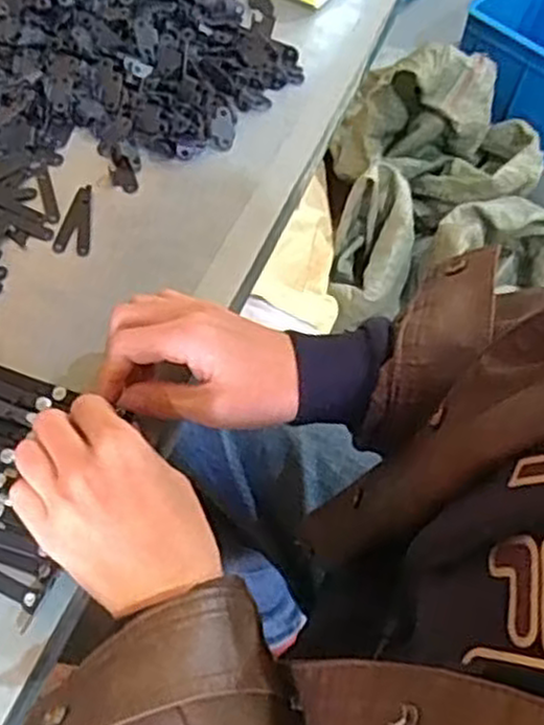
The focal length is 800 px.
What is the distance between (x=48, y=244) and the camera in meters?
0.486

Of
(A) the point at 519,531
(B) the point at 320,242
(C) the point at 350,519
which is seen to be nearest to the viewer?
(A) the point at 519,531

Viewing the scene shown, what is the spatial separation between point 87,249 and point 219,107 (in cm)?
14.3

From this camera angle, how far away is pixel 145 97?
21.35 inches

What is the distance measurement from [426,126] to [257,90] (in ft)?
3.322

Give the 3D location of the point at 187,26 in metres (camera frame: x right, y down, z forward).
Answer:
(-0.064, -0.242, 0.584)

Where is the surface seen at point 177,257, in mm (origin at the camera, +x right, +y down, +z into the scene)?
(-60, -64, 492)

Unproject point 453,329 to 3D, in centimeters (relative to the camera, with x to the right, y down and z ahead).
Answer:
(8.6, -1.6, 40.6)

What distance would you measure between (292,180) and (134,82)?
0.132 m

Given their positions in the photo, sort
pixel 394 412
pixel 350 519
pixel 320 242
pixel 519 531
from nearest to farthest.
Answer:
pixel 519 531, pixel 394 412, pixel 350 519, pixel 320 242

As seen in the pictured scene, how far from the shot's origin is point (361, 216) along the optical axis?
1.456 meters

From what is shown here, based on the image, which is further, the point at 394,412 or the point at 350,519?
the point at 350,519

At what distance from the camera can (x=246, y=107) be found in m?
0.557

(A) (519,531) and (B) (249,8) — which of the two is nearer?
(A) (519,531)

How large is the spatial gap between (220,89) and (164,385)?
251 millimetres

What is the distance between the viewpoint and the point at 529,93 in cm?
162.1

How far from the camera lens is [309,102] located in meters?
0.568

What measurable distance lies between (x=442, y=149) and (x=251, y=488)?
3.445 feet

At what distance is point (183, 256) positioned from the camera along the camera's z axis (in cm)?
49.3

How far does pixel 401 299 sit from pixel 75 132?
97.6 cm

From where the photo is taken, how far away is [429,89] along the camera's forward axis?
4.735ft

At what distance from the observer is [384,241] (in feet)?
4.514

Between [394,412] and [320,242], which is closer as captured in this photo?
[394,412]
